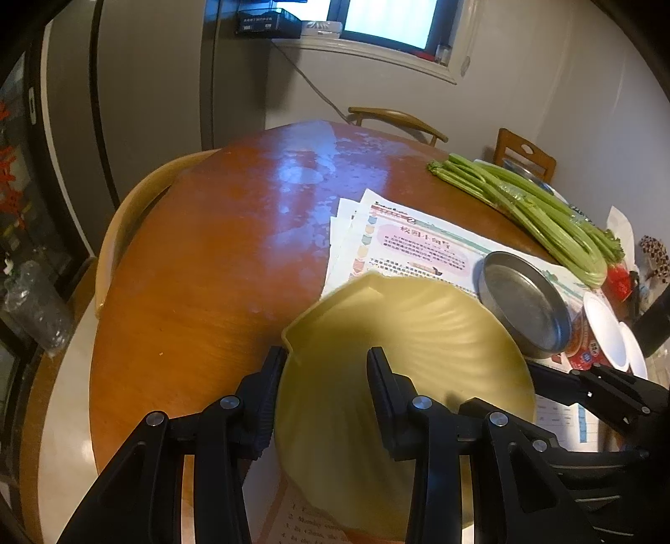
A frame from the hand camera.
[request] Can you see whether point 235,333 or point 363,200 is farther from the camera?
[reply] Point 363,200 is farther.
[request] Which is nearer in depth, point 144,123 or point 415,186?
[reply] I'd say point 415,186.
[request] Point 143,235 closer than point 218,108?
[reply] Yep.
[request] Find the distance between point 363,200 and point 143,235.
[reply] Roughly 25.2 centimeters.
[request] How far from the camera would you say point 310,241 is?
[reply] Around 23.5 centimeters.
